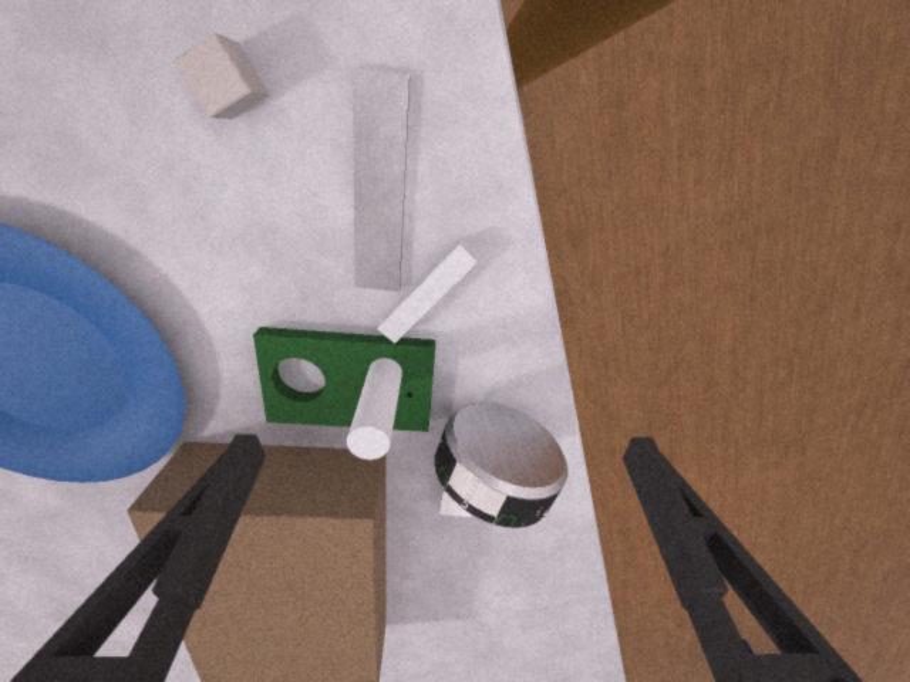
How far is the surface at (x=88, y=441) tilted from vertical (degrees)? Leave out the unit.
69
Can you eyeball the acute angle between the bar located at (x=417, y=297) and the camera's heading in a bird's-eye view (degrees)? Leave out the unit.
47
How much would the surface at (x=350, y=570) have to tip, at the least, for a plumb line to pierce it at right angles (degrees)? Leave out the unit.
0
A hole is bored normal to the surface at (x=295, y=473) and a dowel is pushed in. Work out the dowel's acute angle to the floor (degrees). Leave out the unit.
0
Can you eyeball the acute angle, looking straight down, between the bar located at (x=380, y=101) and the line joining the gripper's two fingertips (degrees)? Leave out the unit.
85
